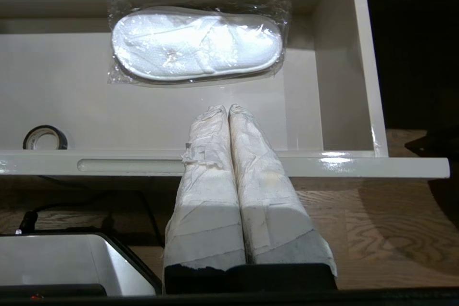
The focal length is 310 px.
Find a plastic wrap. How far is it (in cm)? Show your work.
Pixel: (183, 43)
Edge pixels: (112, 41), (286, 38)
Size in pixels = sqrt((286 - 112)**2 + (41 - 38)**2) = 174 px
True size ~ 28.4 cm
Depth = focal length * true size / size in pixels = 310 * 28.4 / 174 = 50.6 cm
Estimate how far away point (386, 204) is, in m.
0.850
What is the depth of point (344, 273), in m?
0.811
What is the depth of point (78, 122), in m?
0.506
